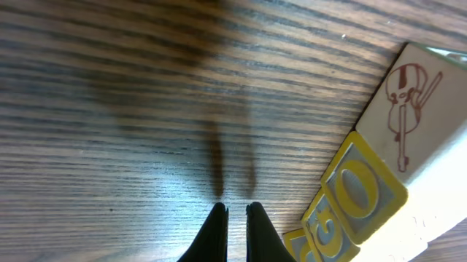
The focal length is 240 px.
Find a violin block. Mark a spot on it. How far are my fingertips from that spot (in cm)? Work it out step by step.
Where the fingertips would meet: pixel (232, 215), depth ≈ 9.5 cm
Violin block: pixel (412, 122), depth ≈ 6.1 cm
Forward = object depth - fingertip depth = 6.1 - 9.5 = -3.4 cm
Right of the fingertips ≈ 4.7 cm
Down from the fingertips ≈ -3.6 cm
Distance = sqrt(forward^2 + right^2 + down^2) = sqrt((-3.4)^2 + 4.7^2 + (-3.6)^2) = 6.8 cm
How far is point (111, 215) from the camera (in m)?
0.095
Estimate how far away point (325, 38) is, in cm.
6.2
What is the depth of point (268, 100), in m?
0.071
